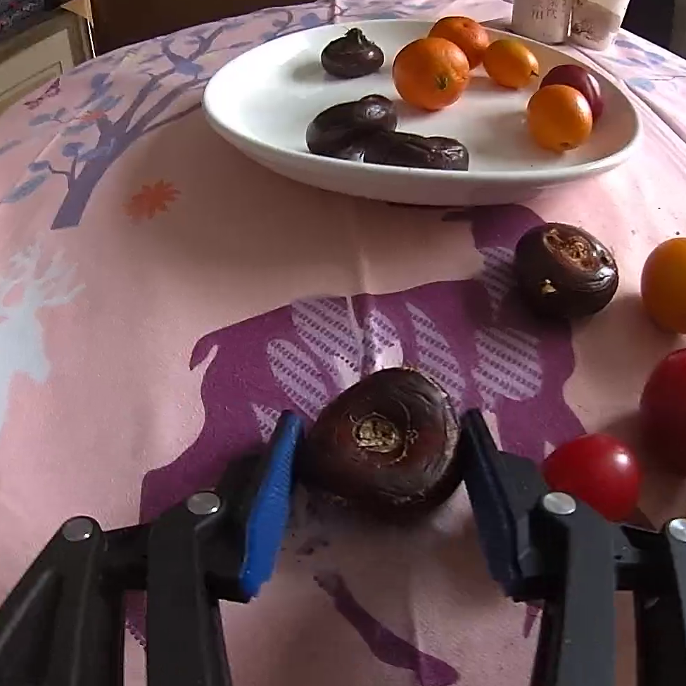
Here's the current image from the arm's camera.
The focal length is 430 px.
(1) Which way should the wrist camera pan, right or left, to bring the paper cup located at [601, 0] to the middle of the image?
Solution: right
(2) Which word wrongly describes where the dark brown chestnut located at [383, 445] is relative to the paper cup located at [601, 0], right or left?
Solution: right
